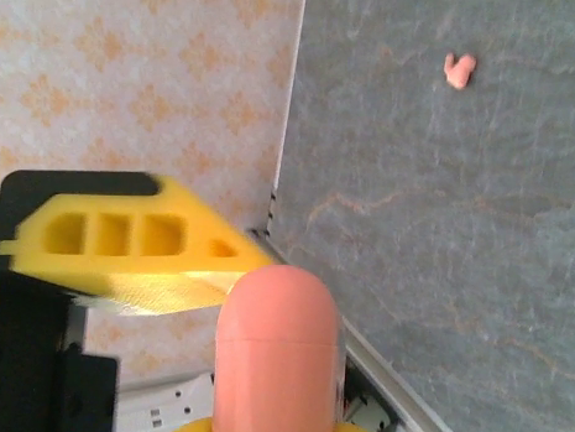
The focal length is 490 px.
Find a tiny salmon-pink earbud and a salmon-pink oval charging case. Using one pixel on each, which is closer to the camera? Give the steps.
Tiny salmon-pink earbud: pixel (459, 68), depth: about 35.4 cm
Salmon-pink oval charging case: pixel (276, 374), depth: about 7.7 cm
Compare the depths: 7.7 < 35.4
Answer: salmon-pink oval charging case
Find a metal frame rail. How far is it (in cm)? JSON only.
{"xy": [416, 409], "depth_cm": 44.9}
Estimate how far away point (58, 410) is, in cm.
14.0
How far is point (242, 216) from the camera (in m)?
0.773
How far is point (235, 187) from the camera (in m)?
0.741
